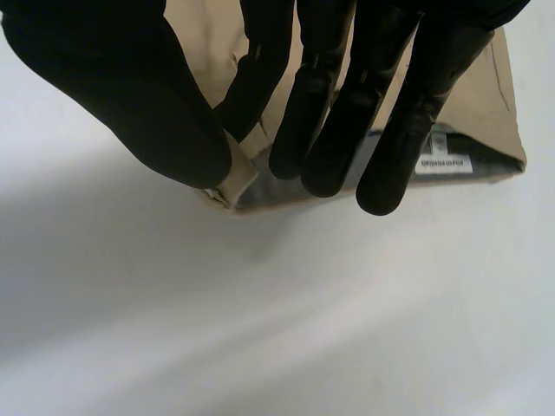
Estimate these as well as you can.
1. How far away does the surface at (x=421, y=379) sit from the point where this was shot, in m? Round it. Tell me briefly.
The surface at (x=421, y=379) sits 0.29 metres from the camera.
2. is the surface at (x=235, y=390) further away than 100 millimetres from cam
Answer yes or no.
yes
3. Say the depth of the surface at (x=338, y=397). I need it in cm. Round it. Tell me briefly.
The surface at (x=338, y=397) appears at a camera distance of 26 centimetres.
